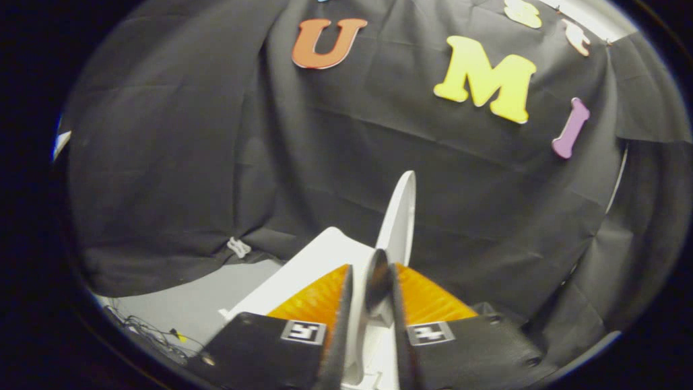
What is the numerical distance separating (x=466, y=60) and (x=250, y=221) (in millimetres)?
1538

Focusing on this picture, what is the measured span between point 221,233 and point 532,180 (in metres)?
1.798

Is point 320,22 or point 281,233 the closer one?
point 320,22

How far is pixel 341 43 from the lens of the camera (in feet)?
2.492

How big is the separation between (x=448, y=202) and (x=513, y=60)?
78.7cm

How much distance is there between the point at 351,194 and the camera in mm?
1033

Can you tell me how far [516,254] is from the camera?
786 mm

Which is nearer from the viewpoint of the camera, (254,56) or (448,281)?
(254,56)

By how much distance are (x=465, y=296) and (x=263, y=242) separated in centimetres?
130.1

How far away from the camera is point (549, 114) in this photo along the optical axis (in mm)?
526

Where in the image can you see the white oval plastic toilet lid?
(400,217)

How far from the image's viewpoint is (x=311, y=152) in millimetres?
1035

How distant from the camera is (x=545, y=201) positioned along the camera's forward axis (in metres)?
0.661

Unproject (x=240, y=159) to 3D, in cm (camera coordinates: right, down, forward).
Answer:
(-62.7, -21.8, 114.1)

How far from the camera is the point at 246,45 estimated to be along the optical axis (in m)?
0.718

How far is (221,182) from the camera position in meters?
1.135

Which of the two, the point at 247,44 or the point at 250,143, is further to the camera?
the point at 250,143

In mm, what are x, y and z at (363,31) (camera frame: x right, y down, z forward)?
(40, -854, 718)
